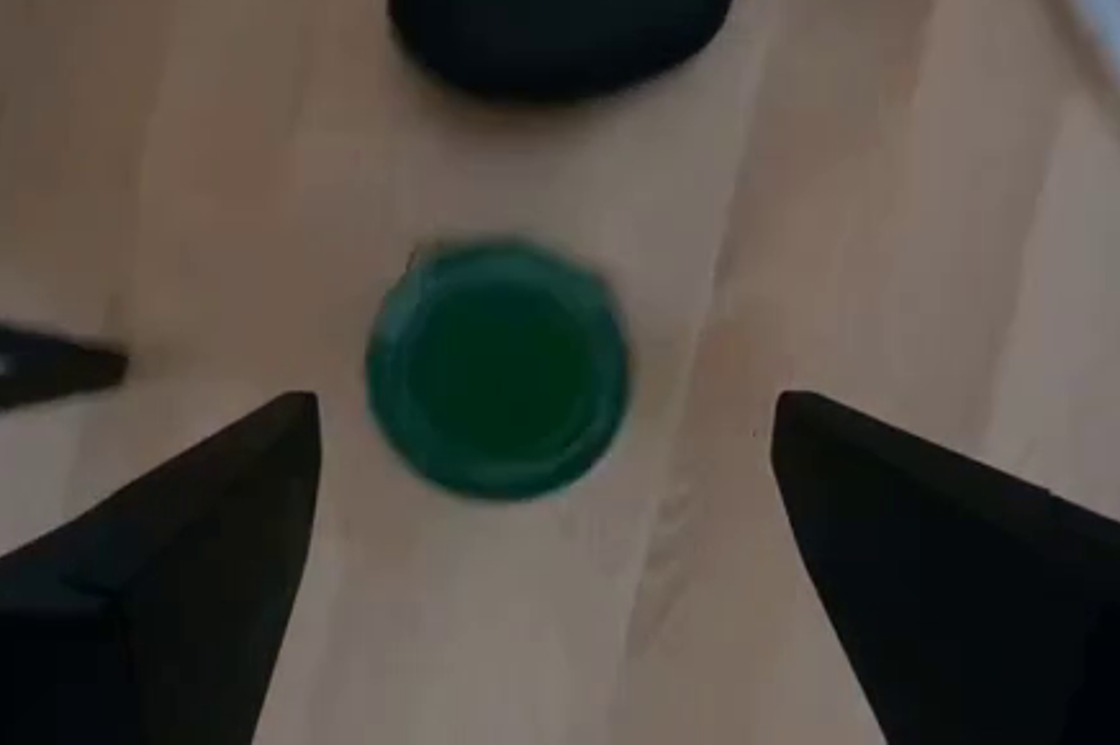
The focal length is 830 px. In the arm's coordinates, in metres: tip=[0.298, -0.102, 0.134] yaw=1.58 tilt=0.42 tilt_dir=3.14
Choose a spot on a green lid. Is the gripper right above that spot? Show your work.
Green lid: at (499, 348)
Where the gripper would land: (536, 421)
Offset right in the picture ≈ -0.006 m
Offset up in the picture ≈ 0.011 m
Picture right, in the arm's axes = (cos(yaw), sin(yaw)) = (cos(1.58), sin(1.58)) = (-0.009, 1.000)
Picture up, in the arm's axes = (-sin(yaw), cos(yaw)) = (-1.000, -0.009)
Move = offset right × picture right + offset up × picture up = -0.006 × (-0.009, 1.000) + 0.011 × (-1.000, -0.009) = (-0.011, -0.006) m
Target = tip + move = (0.298, -0.102) + (-0.011, -0.006) = (0.287, -0.108) m
Distance to move = √((-0.011)² + (-0.006)²) = 0.013 m
Lined up (within 0.02 m)? 0.013 < 0.02, so yes
